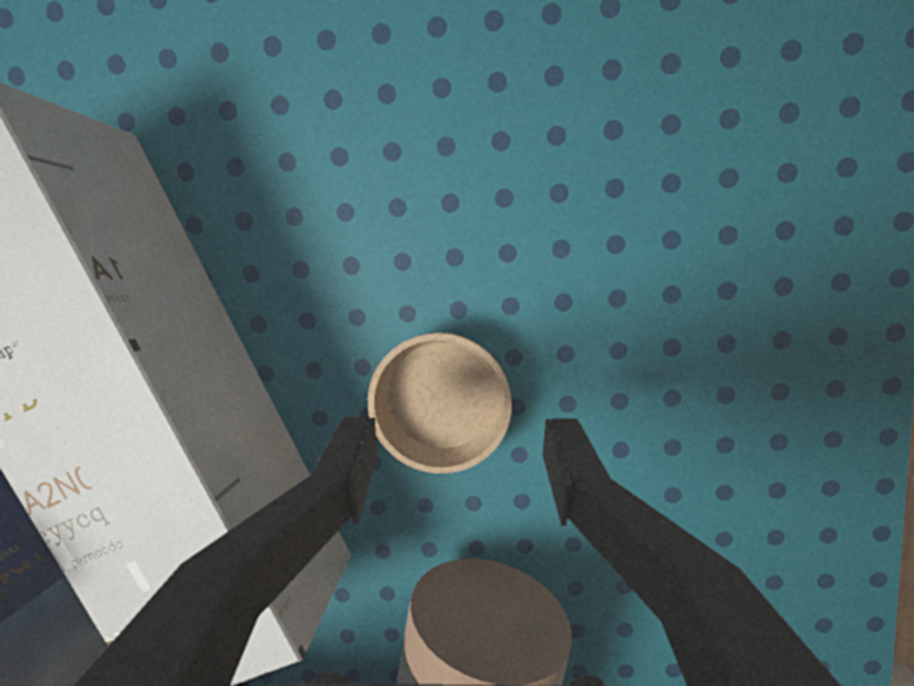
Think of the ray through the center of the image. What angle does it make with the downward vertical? Around 9°
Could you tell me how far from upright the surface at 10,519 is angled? Around 0°
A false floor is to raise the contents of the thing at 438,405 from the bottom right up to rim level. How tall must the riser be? Around 1.2 centimetres
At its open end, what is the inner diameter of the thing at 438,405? Around 5.1 centimetres
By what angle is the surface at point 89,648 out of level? Around 90°
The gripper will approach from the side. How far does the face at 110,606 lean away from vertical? Around 90°
